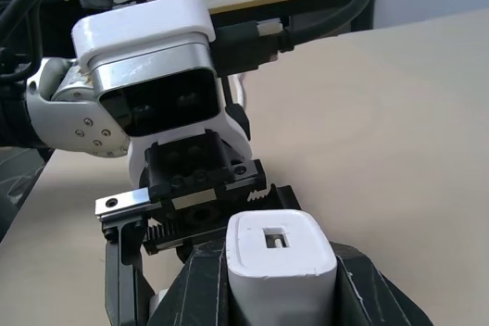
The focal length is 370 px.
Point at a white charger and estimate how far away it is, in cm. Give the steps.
Position in the image: (281, 258)
Edge pixels: (233, 318), (331, 318)
Span in pixels = 331 − 233 = 98 px
Actual span ≈ 1.9 cm
Depth = focal length × actual span ÷ span in pixels = 370 × 1.9 ÷ 98 = 7.2 cm
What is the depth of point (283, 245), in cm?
8.1
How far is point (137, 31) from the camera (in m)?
0.114
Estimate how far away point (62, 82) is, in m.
0.218
